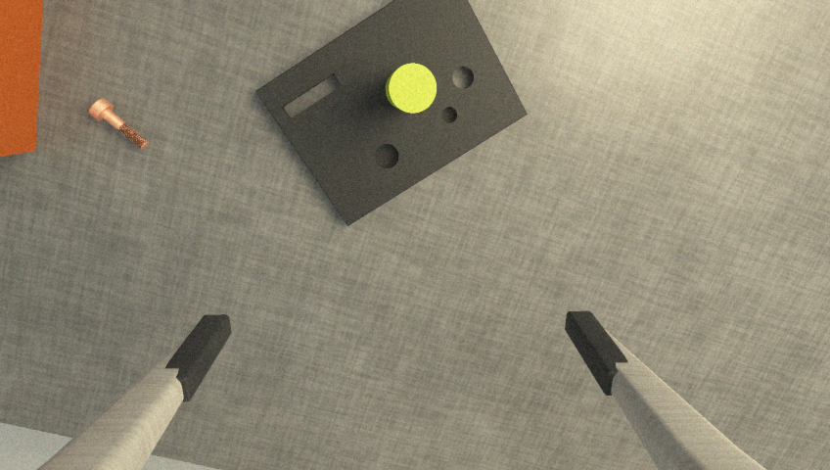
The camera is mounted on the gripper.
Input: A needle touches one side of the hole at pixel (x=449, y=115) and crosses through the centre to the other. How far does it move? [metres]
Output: roughly 0.01 m
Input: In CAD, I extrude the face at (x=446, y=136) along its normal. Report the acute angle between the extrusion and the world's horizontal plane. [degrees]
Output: roughly 90 degrees
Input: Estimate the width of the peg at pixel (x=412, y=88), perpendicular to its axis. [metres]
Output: roughly 0.02 m
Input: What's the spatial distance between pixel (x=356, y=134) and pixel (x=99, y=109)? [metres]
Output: roughly 0.13 m
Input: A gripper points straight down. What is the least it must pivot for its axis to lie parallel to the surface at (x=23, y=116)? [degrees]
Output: roughly 0 degrees
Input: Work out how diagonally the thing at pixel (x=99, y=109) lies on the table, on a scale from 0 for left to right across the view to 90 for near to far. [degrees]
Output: roughly 44 degrees
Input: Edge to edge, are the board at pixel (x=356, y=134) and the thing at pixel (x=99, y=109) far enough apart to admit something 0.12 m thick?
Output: no
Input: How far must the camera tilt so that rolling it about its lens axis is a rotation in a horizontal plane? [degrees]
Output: roughly 16 degrees
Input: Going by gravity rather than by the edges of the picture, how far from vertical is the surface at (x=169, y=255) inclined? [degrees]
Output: roughly 90 degrees
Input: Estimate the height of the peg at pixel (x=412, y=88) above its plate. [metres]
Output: roughly 0.05 m
